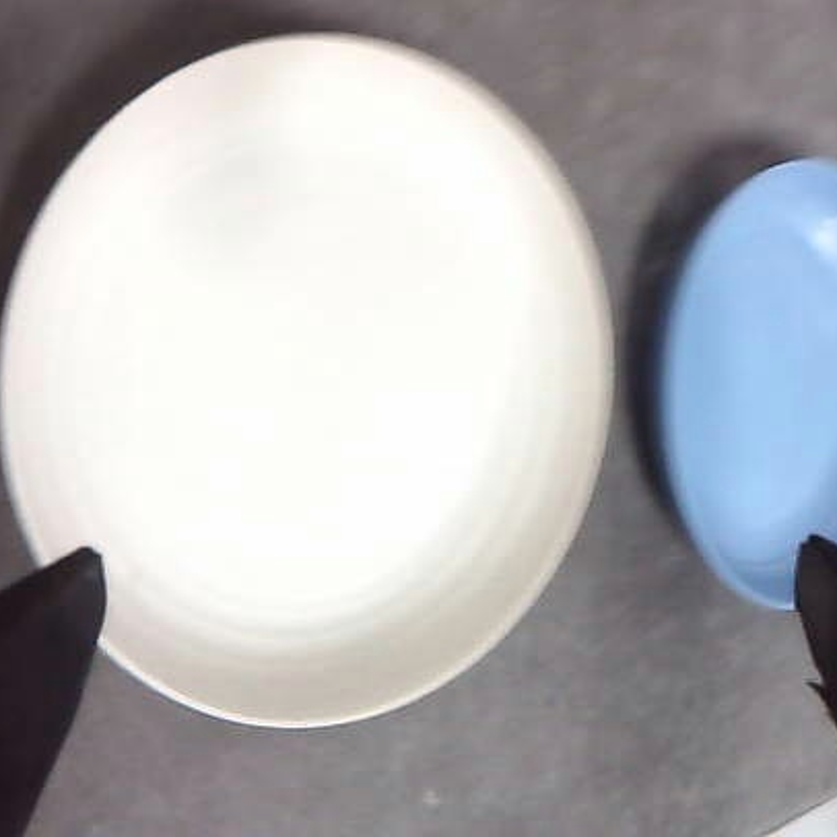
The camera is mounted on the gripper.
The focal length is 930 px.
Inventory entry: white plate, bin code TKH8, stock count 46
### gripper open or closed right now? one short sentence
The gripper is open.

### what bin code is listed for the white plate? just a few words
Bin code TKH8

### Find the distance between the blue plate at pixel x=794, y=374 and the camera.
44.2 centimetres

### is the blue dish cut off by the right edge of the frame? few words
Yes, it's cut off.

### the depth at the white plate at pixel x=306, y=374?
29.5 centimetres

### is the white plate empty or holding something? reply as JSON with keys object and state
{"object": "white plate", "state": "empty"}

